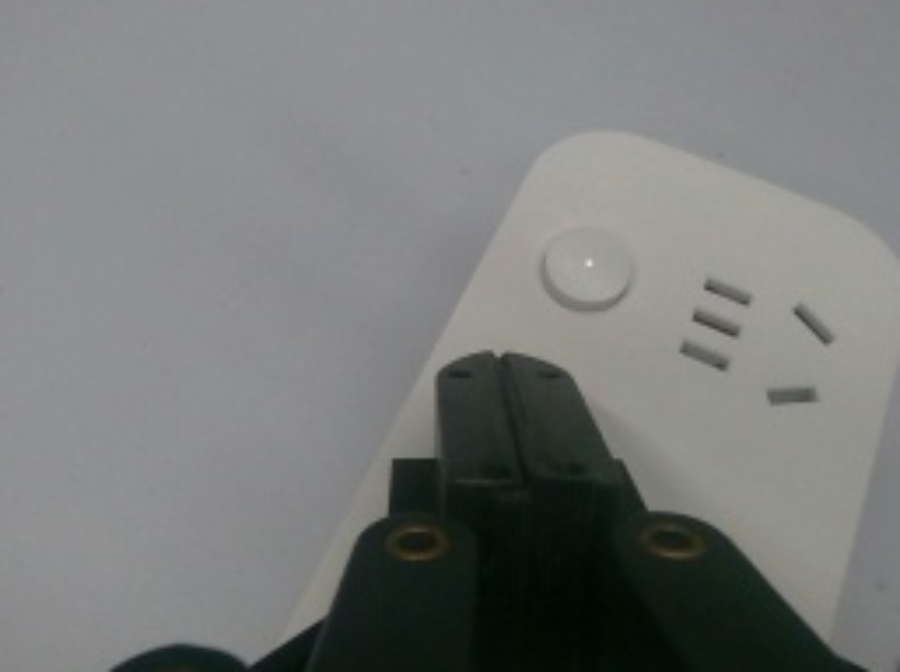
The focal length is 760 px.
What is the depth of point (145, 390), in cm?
15.1
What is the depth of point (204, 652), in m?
0.060
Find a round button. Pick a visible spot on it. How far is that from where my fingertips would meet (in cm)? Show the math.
Where the fingertips would meet: at (472, 414), depth ≈ 11.2 cm
Round button: at (586, 260), depth ≈ 12.5 cm
Ahead = object depth − fingertip depth = 12.5 − 11.2 = 1.3 cm
Right of the fingertips ≈ 2.0 cm
Down from the fingertips ≈ -2.5 cm
Total distance = √(ahead² + right² + down²) = √(1.3² + 2.0² + (-2.5)²) = 3.5 cm
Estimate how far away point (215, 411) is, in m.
0.149
